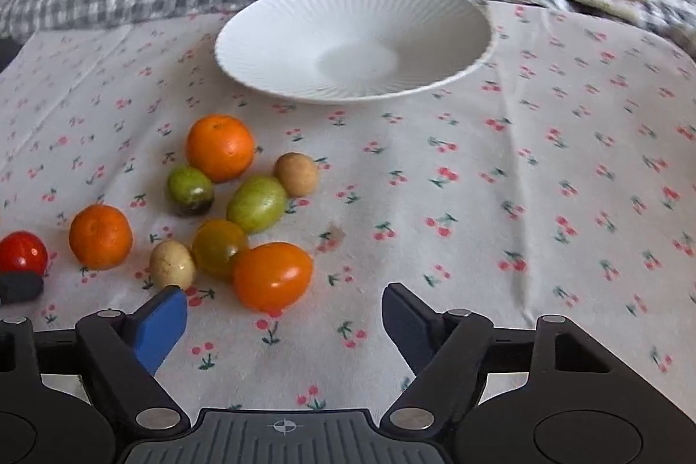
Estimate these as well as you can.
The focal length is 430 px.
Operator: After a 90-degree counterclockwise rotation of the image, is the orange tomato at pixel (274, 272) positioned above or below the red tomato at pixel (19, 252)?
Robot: above
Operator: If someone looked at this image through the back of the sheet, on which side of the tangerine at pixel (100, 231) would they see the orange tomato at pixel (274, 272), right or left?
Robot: left
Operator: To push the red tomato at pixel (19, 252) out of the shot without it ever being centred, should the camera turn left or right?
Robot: right
